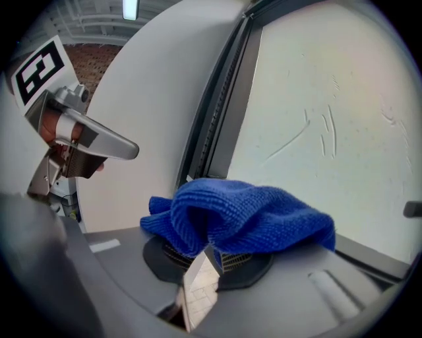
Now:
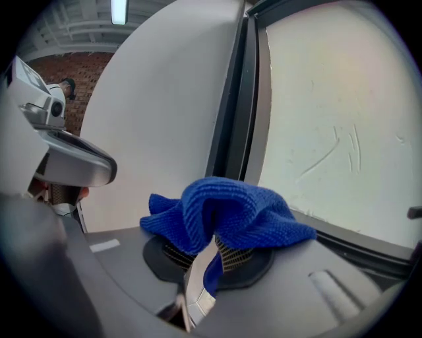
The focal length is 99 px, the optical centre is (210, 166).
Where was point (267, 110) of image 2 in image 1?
[242, 100]
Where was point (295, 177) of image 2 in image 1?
[261, 162]
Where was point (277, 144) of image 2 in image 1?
[249, 132]
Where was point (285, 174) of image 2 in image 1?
[252, 159]
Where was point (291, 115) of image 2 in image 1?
[263, 103]
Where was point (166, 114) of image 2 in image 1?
[151, 105]
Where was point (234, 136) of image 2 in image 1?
[204, 123]
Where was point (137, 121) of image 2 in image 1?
[128, 110]
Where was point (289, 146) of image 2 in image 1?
[259, 132]
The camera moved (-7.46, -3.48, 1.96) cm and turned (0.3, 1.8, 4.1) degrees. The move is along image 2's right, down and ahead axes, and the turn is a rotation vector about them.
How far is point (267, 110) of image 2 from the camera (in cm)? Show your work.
Match in image 1: (242, 100)
Lens distortion: too large to triangulate
Estimated depth ≈ 20.1 cm
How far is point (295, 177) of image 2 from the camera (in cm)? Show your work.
Match in image 1: (261, 162)
Lens distortion: too large to triangulate
Estimated depth ≈ 15.8 cm
